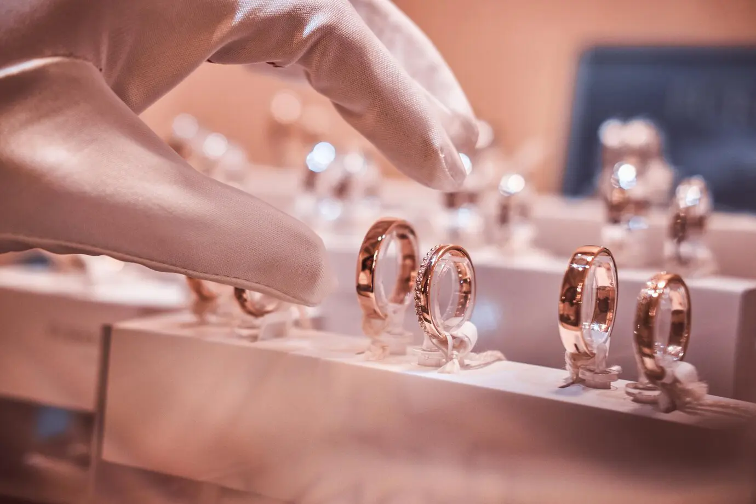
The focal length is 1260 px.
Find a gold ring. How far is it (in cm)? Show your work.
Pixel: (592, 289)
Edges: (580, 354), (595, 246)
Size in the image = sqrt((595 - 580)**2 + (354 - 246)**2) = 109 px
True size ~ 2.1 cm
Depth = focal length * true size / size in the image = 1260 * 2.1 / 109 = 24.3 cm
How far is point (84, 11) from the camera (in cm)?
21.8
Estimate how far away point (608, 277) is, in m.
0.248
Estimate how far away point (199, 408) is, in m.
0.257
